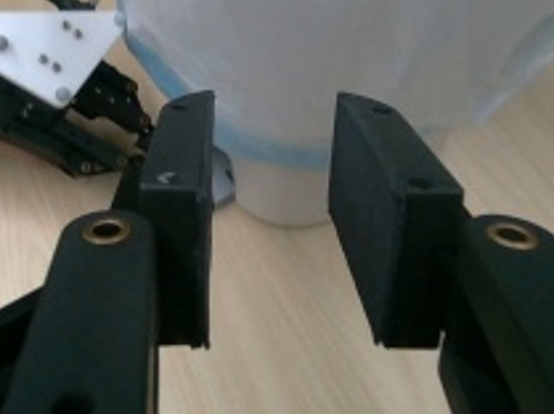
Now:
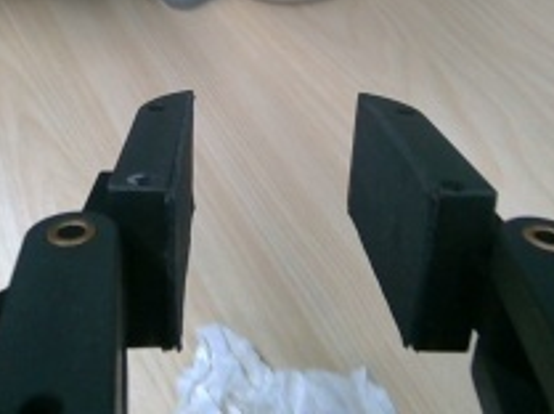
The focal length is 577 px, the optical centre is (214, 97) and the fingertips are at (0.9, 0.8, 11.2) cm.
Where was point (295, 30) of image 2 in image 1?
[282, 252]
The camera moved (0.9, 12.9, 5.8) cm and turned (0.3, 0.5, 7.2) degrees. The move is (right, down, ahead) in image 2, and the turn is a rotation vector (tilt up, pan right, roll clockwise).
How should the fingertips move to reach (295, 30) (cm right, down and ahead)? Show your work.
Same point in image 1: (282, 252)
Lens distortion: small
Corrected for the turn = (282, 252) rotated by (-0.3, -0.5, -7.2) degrees = (296, 246)
Shift in y = 246 - 30 = 216 px
Pixels from centre = 246 - 97 = 149 px
Depth = (focal length * move down - pixels from centre * move ahead) / shift = (577 * 12.9 - 149 * 5.8) / 216 = (7443.3 - 864.2) / 216 = 6579.1 / 216 = 30.5 cm
Right of the camera = (x - centre x) * depth / focal length = (295 - 214) * 30.5 / 577 = 4.3 cm
Down from the camera = (y - centre y) * depth / focal length = (30 - 97) * 30.5 / 577 = -3.5 cm
Offset = (right, down, depth) - fingertips = (4.3, -3.5, 30.5) - (0.9, 0.8, 11.2) = (3.4, -4.3, 19.3) cm
Would the fingertips close on that exact spot? no
